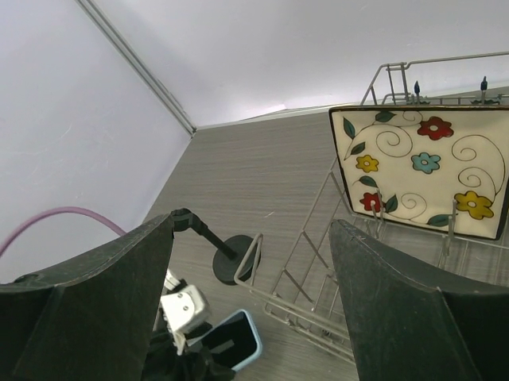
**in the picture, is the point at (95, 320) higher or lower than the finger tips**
lower

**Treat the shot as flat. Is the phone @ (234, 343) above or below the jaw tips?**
below

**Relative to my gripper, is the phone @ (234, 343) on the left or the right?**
left

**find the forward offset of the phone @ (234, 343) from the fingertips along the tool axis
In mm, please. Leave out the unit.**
40

